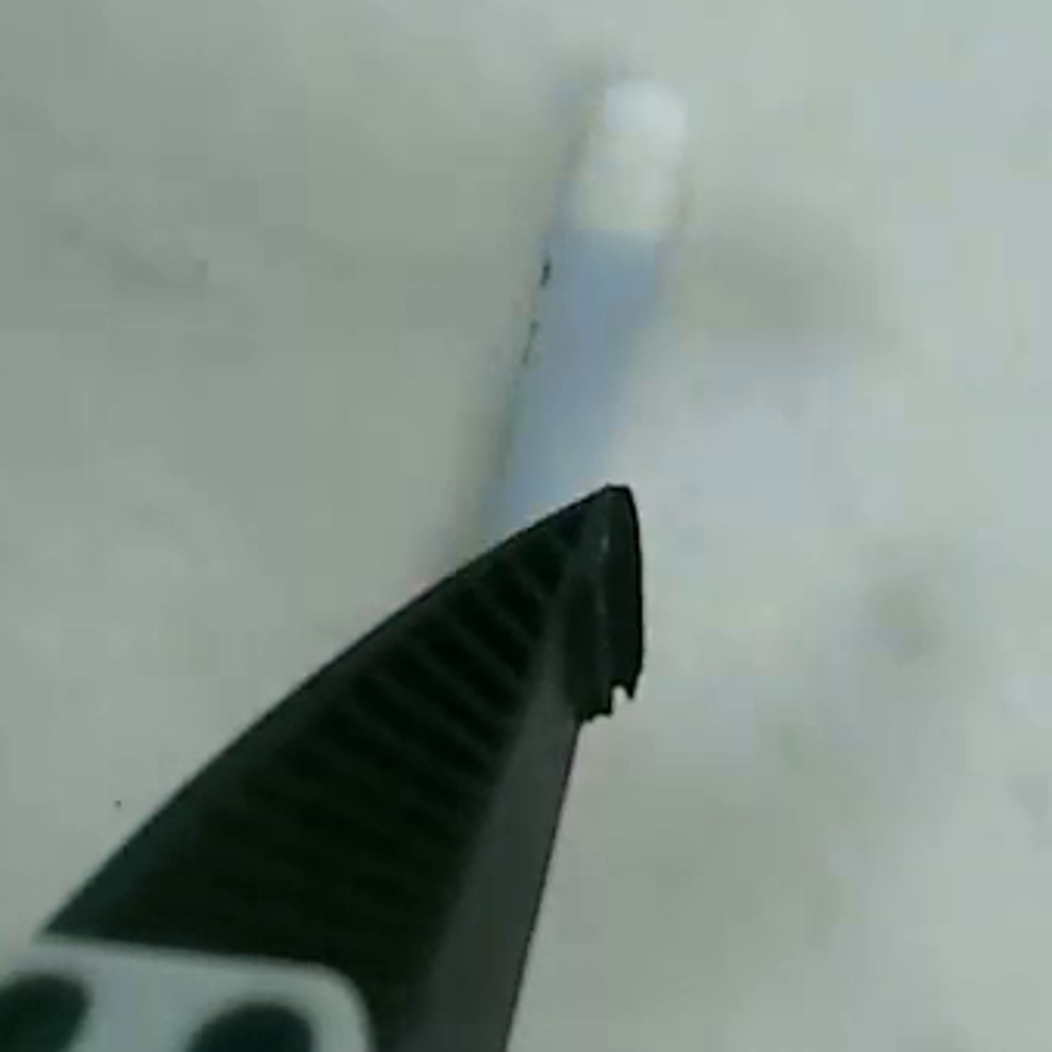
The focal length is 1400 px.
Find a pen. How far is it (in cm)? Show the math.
Pixel: (588, 271)
Opposite edges: (536, 301), (640, 332)
Size in the image = sqrt((640 - 536)^2 + (332 - 301)^2) = 109 px
Actual size: about 1.3 cm
Distance = focal length * actual size / size in the image = 1400 * 1.3 / 109 = 16.7 cm
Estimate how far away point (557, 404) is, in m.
0.167
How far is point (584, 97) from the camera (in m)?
0.153
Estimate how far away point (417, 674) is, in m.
0.108
